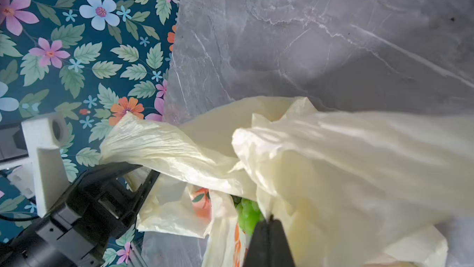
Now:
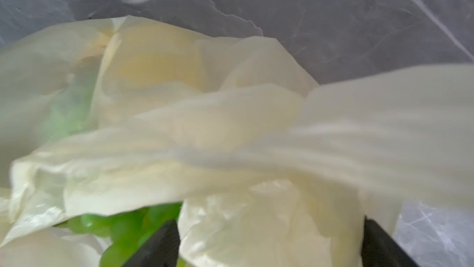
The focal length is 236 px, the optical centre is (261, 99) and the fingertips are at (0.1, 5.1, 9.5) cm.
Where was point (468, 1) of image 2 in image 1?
out of view
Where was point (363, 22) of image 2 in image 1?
[438, 112]
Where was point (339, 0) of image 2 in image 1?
[415, 96]
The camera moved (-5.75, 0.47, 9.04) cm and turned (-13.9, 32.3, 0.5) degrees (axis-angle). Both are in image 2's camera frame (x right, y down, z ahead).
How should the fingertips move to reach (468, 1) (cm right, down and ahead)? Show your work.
In image 1: out of view, so can't triangulate
Depth: about 17.1 cm
Right of the camera: about 14.9 cm
Down from the camera: about -6.6 cm
Offset = (right, down, depth) - fingertips = (14.9, -6.6, 17.1) - (0.1, 5.1, 9.5) = (14.8, -11.7, 7.6) cm
Between the fingers? no
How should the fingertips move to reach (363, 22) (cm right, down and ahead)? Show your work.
In image 1: (438, 112)
Lens distortion: small
Corrected for the turn = (438, 112) rotated by (13.9, -32.3, -0.5) degrees = (280, 55)
Parallax in x = 280 - 363 = -83 px
Pixels from centre = 280 - 261 = 19 px
Depth = (focal length * move right - pixels from centre * move ahead) / parallax = (236 * (-5.75) - 19 * 9.04) / (-83) = (-1357 - 171.76) / (-83) = -1528.76 / (-83) = 18.4 cm
Right of the camera: about 7.9 cm
Down from the camera: about -5.6 cm
Offset = (right, down, depth) - fingertips = (7.9, -5.6, 18.4) - (0.1, 5.1, 9.5) = (7.8, -10.7, 8.9) cm
Between the fingers? no
